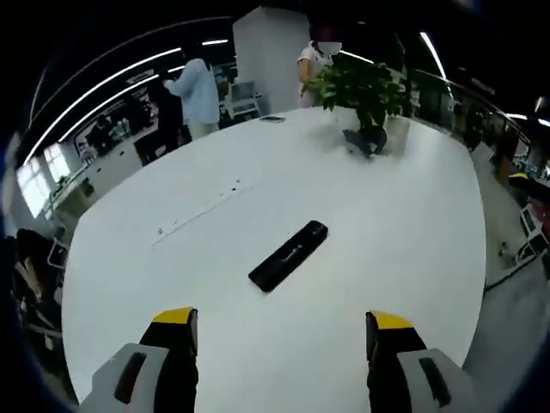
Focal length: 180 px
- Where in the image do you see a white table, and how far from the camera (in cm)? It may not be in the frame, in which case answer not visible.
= (396, 241), 28.5 cm
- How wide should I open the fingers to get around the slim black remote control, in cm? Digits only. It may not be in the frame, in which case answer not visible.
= 4.0
